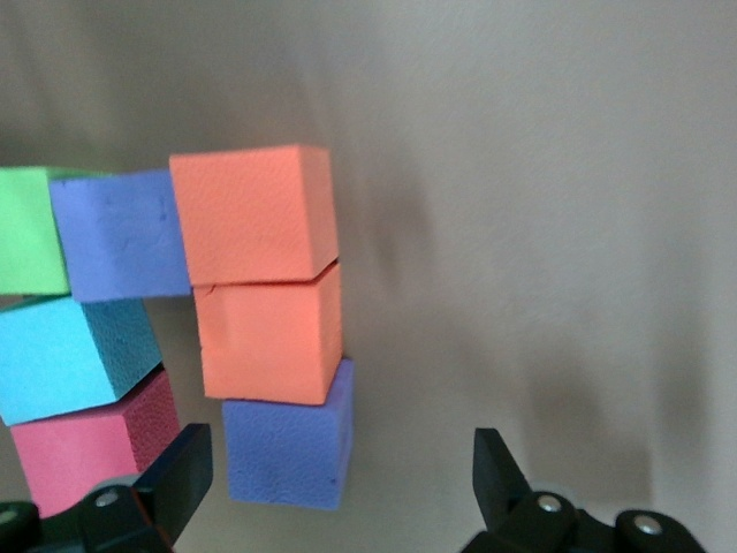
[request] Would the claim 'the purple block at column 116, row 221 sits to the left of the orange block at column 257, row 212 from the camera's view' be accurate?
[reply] yes
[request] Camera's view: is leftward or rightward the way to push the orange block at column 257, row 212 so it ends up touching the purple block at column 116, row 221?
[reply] leftward
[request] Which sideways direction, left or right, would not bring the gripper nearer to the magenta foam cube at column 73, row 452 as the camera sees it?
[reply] right
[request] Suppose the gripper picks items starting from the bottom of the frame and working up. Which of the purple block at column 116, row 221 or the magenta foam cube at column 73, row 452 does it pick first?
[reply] the magenta foam cube
